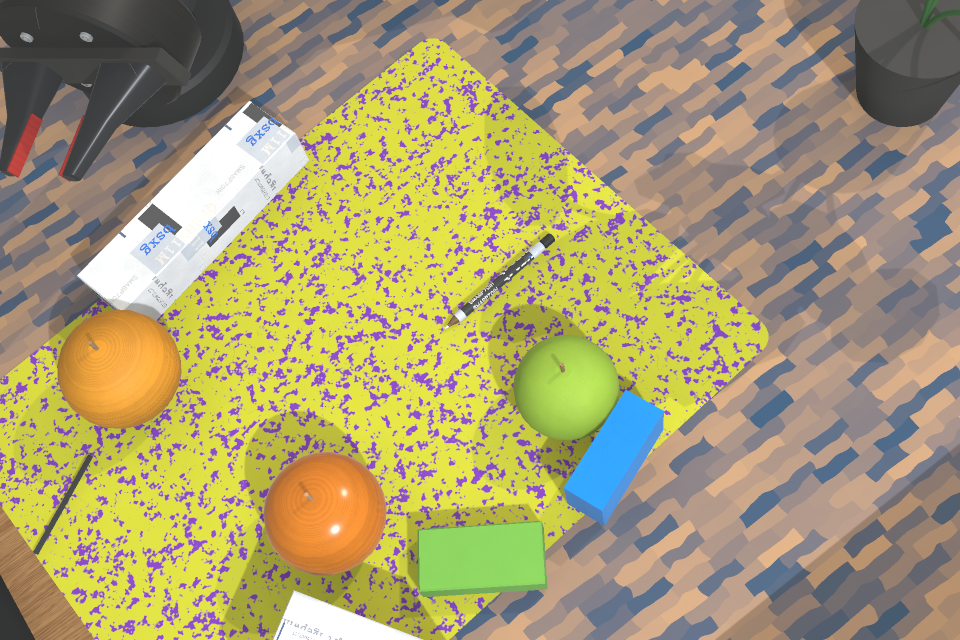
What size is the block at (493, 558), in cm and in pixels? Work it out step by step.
Physical size ≈ 7.8 cm
Edges: (418, 563), (545, 555)
Apparent size = sqrt((545 - 418)^2 + (563 - 555)^2) = 127 px
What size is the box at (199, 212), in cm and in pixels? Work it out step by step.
Physical size ≈ 17.3 cm
Edges: (109, 304), (285, 126)
Apparent size = sqrt((285 - 109)^2 + (304 - 126)^2) = 250 px
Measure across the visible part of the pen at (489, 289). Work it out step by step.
Physical size ≈ 9.7 cm
Edges: (445, 328), (552, 236)
Apparent size = sqrt((552 - 445)^2 + (328 - 236)^2) = 141 px
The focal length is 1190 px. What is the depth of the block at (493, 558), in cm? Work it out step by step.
Distance from the camera = focal length * physical size / apparent size = 1190 * 7.8 / 127 = 73.1 cm
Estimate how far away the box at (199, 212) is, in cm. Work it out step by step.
Distance from the camera = focal length * physical size / apparent size = 1190 * 17.3 / 250 = 82.3 cm
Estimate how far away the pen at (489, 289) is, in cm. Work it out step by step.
Distance from the camera = focal length * physical size / apparent size = 1190 * 9.7 / 141 = 81.9 cm
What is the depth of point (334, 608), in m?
0.67
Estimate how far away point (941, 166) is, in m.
0.81
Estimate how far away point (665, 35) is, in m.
0.88
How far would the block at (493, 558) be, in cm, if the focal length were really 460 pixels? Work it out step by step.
Distance from the camera = focal length * physical size / apparent size = 460 * 7.8 / 127 = 28.3 cm
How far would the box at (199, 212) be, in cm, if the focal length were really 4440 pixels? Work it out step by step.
Distance from the camera = focal length * physical size / apparent size = 4440 * 17.3 / 250 = 307.2 cm
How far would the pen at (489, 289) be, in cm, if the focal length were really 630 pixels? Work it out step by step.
Distance from the camera = focal length * physical size / apparent size = 630 * 9.7 / 141 = 43.3 cm
